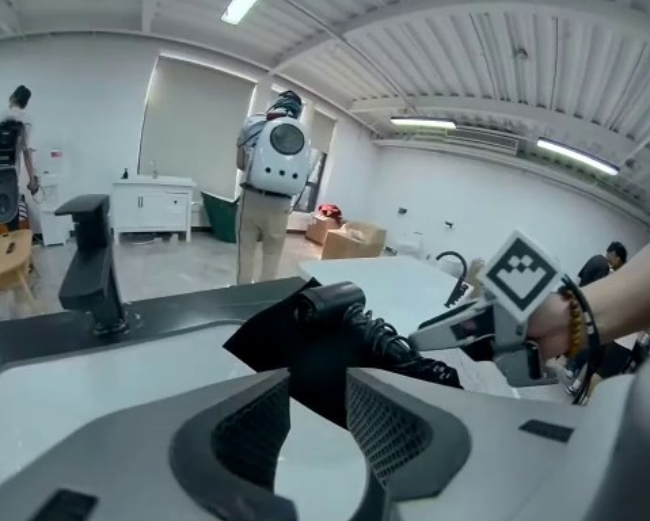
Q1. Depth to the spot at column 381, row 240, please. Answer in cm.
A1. 317.8

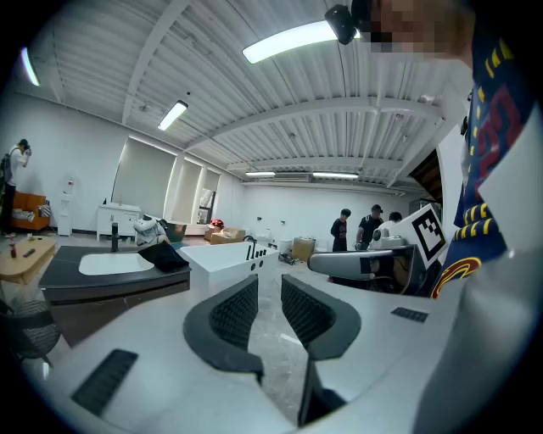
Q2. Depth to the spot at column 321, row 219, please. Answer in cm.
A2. 446.5

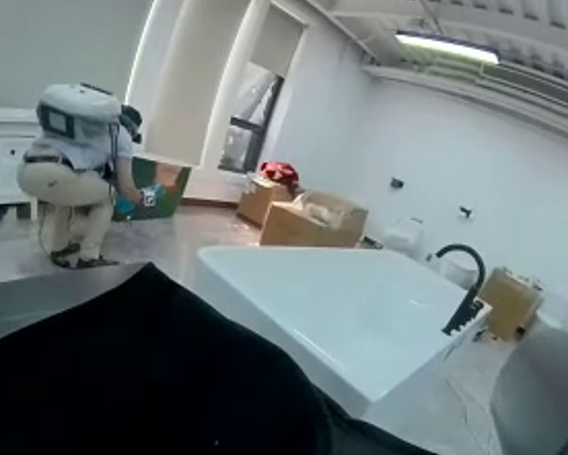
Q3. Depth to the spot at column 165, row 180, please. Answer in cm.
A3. 318.1

